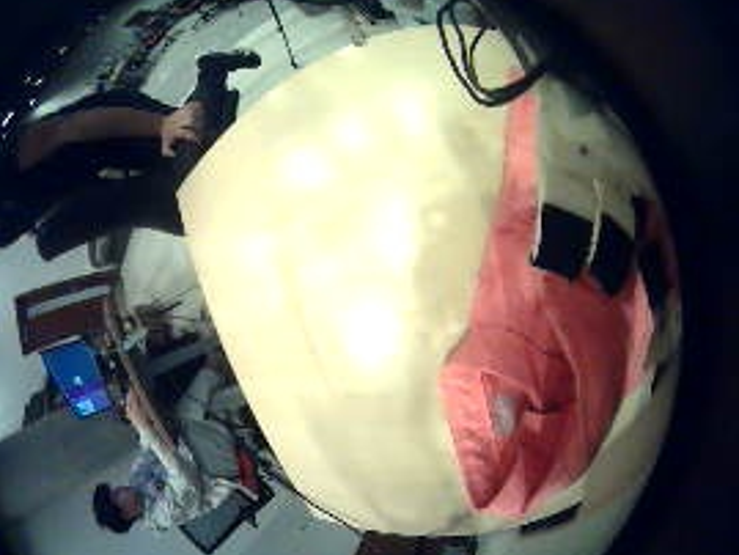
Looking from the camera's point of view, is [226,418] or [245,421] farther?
[245,421]

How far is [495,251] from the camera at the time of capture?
15.3 cm

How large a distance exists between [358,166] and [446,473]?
36.8cm

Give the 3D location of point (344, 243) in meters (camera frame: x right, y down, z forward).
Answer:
(-0.023, -0.034, 0.201)

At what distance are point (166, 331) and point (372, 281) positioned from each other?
7.832 ft

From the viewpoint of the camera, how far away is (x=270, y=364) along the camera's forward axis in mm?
239

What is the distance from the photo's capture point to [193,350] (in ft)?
2.361

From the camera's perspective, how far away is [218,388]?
2.471 ft

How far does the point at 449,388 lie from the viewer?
167 millimetres

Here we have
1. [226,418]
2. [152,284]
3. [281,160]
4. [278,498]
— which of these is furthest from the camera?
[152,284]

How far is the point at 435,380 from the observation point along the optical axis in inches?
7.45

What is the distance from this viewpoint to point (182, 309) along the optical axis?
1.358 meters

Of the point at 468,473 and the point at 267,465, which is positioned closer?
the point at 468,473

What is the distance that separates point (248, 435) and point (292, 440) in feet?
5.123

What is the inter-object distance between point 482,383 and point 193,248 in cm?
42.3

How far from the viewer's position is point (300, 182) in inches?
8.09

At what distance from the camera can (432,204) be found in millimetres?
179

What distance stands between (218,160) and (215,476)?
4.160 feet

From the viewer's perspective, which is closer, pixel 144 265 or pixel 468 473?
pixel 468 473

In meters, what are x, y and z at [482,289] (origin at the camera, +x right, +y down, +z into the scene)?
(0.093, 0.007, 0.166)

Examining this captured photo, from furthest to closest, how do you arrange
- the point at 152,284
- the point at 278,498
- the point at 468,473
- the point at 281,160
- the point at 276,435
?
the point at 152,284, the point at 278,498, the point at 276,435, the point at 281,160, the point at 468,473

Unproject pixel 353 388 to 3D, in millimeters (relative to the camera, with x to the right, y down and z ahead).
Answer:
(-14, 125, 212)

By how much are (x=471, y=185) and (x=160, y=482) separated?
146.5cm
